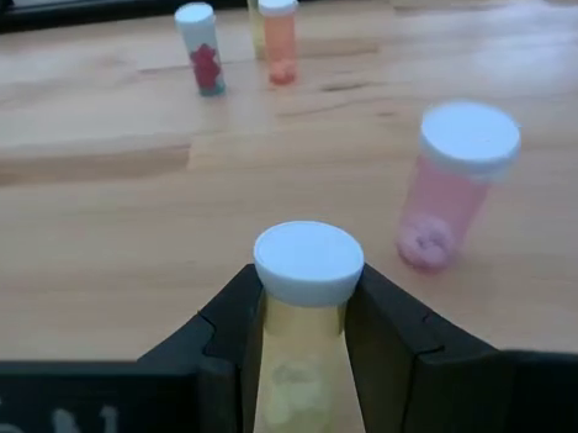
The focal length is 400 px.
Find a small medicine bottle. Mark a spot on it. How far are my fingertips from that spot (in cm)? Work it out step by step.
Where the fingertips would meet: at (296, 280), depth ~ 10.9 cm
Small medicine bottle: at (284, 17), depth ~ 27.9 cm
Ahead = object depth - fingertip depth = 27.9 - 10.9 = 17.0 cm
Right of the fingertips ~ 0.8 cm
Down from the fingertips ~ -15.5 cm
Straight-line distance = sqrt(ahead**2 + right**2 + down**2) = sqrt(17.0**2 + 0.8**2 + (-15.5)**2) = 23.0 cm
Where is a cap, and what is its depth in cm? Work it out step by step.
Location: (308, 254)
Edge pixels: (255, 263), (362, 263)
Size in the image = 362 - 255 = 107 px
Real size ~ 2.5 cm
Depth = focal length * real size / size in the image = 400 * 2.5 / 107 = 9.3 cm
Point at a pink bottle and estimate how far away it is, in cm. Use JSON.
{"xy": [470, 138], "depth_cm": 11.2}
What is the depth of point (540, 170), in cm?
23.8
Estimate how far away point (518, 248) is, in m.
0.206
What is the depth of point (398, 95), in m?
0.298
